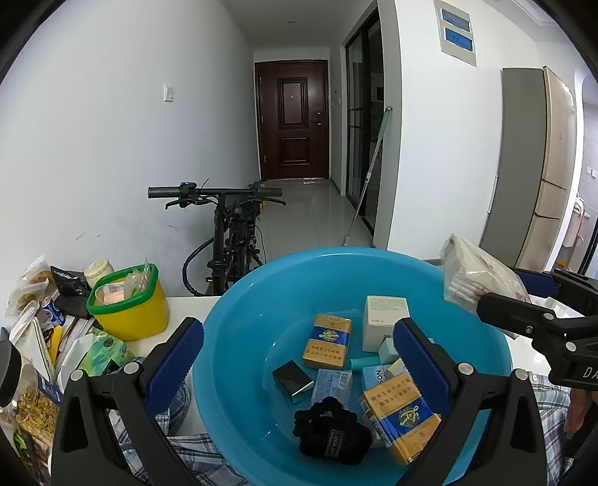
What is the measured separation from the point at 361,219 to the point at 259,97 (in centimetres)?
265.9

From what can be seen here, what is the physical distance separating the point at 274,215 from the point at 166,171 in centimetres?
173.6

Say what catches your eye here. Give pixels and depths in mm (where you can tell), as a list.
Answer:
- small dark box [292,380]: 232 mm
- black hair tie [331,430]
- white box [385,322]: 267 mm

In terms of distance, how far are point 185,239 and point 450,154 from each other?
5.692ft

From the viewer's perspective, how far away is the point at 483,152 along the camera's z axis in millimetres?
1144

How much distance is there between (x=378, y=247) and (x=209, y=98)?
1.748m

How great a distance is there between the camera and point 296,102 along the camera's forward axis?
3.198 meters

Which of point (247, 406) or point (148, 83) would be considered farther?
point (148, 83)

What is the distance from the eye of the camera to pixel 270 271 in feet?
1.029

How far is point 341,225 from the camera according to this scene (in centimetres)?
236.2

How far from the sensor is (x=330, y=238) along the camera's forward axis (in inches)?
84.34

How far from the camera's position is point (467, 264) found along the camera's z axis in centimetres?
10.8

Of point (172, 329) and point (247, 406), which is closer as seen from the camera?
point (247, 406)

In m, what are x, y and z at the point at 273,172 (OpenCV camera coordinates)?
(-0.442, -1.403, 3.834)

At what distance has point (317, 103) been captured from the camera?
3.205 meters

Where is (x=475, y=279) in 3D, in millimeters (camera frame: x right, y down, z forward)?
(101, 15, 102)

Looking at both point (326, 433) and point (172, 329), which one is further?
point (172, 329)

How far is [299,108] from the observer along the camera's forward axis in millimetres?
3250
